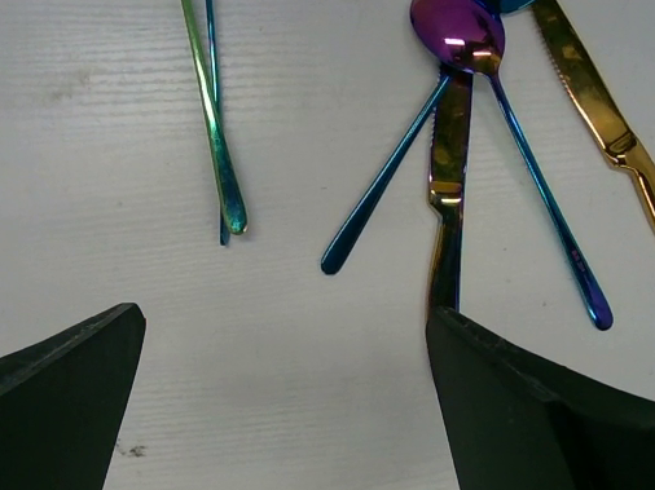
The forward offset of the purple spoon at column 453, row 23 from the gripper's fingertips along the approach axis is 6.2 inches.
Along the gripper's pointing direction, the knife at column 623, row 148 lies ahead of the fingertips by 5.3 inches.
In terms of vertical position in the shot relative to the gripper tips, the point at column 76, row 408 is further down.
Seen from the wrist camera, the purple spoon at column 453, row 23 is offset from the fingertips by 3.0 inches right.
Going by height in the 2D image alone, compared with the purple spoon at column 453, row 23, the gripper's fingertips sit lower.
